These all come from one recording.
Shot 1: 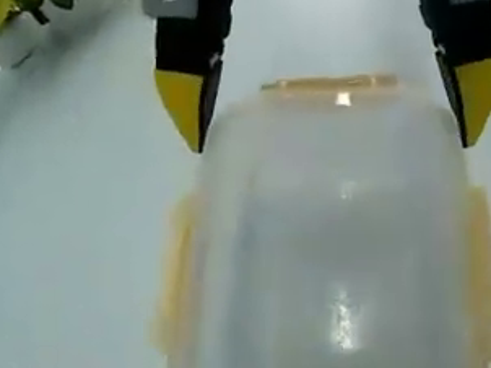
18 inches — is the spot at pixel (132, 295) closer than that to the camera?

yes

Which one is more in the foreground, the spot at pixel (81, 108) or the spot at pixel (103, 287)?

the spot at pixel (103, 287)

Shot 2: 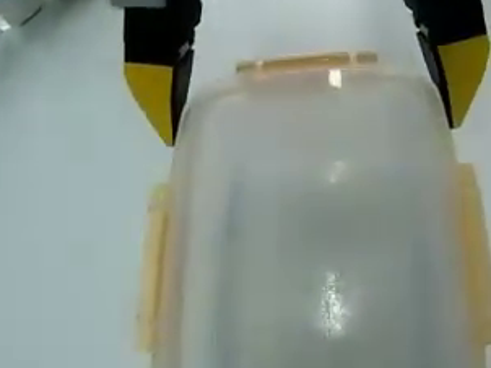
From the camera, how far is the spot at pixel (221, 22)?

roughly 12.1 inches

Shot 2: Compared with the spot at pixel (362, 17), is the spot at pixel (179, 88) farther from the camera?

no

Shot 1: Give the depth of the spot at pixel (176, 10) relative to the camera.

roughly 4.2 inches

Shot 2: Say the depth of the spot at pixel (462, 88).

roughly 4.2 inches

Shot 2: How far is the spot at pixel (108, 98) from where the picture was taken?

roughly 11.9 inches

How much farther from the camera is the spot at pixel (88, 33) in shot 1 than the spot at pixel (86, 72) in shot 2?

5.9 inches

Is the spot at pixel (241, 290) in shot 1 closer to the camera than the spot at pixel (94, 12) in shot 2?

yes

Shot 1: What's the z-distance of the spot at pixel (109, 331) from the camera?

roughly 8.0 inches

